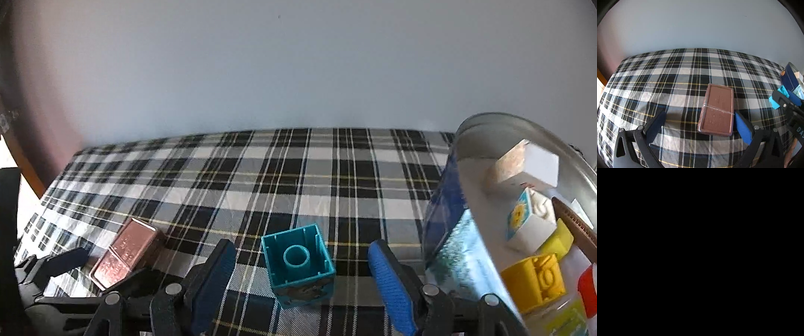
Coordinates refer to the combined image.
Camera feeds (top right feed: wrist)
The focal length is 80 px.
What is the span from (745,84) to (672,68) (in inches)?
6.40

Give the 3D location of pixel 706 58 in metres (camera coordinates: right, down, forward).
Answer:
(0.020, -0.074, 0.191)

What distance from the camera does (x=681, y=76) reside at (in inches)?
6.16

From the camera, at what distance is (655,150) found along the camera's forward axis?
0.076 m

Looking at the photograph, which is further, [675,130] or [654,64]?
[654,64]

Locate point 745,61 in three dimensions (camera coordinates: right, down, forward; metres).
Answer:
(0.136, -0.076, 0.189)

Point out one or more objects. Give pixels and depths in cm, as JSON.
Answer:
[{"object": "plaid cloth", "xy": [677, 82], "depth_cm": 14.7}]

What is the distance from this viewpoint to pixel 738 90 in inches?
5.30

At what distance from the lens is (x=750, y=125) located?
0.065 metres

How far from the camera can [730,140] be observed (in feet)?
0.283

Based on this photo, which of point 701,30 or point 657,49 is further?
point 657,49

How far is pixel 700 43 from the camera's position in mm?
233

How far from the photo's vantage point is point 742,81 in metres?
0.147

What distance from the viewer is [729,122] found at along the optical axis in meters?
0.084

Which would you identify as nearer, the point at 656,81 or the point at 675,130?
the point at 675,130

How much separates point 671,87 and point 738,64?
0.553 feet

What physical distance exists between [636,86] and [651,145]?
13.7 centimetres

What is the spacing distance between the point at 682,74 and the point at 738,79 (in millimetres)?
116
